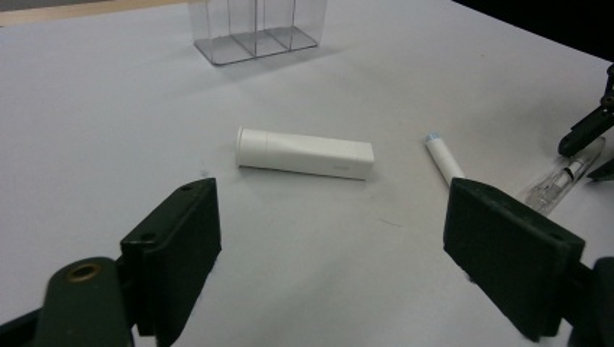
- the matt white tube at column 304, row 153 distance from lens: 7.8 inches
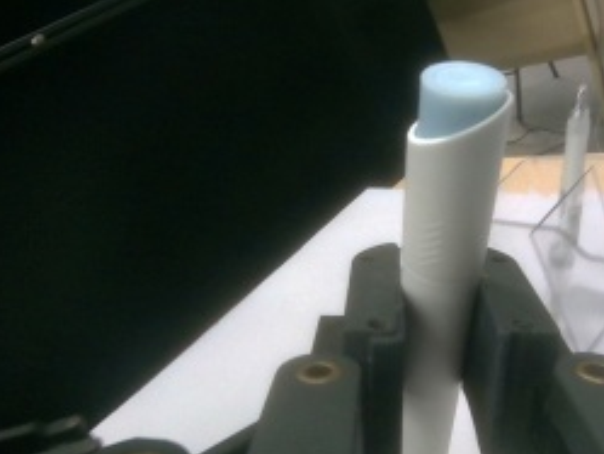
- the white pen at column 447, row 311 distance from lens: 3.2 inches
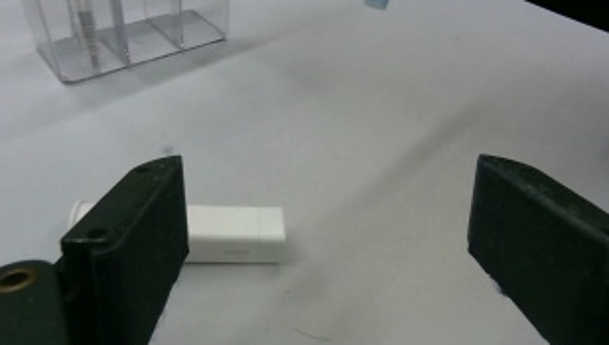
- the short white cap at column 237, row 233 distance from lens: 7.2 inches
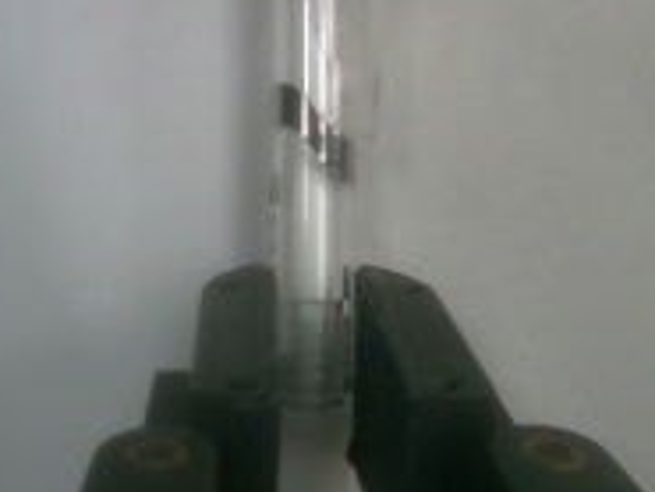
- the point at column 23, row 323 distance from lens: 4.3 inches
